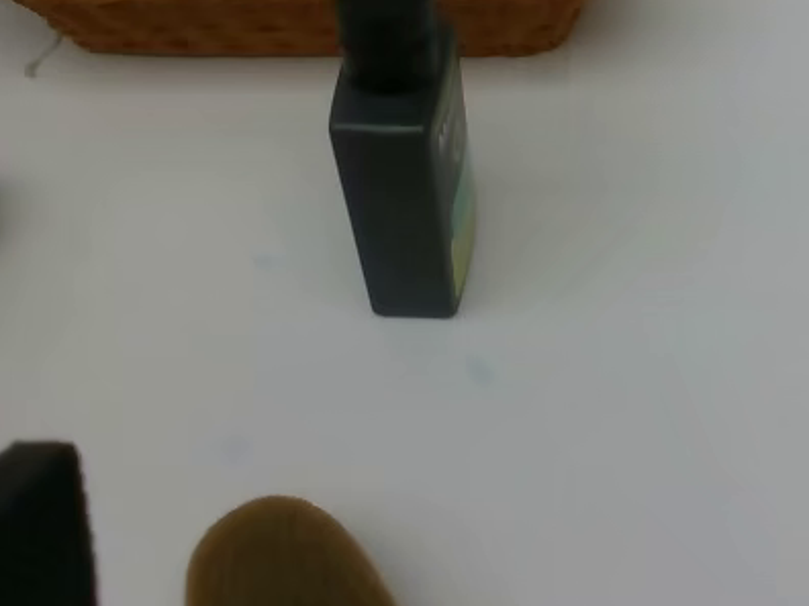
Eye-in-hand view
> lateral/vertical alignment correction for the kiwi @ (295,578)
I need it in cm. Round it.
left by 7, down by 17
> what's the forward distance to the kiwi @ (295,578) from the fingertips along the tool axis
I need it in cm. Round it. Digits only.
19
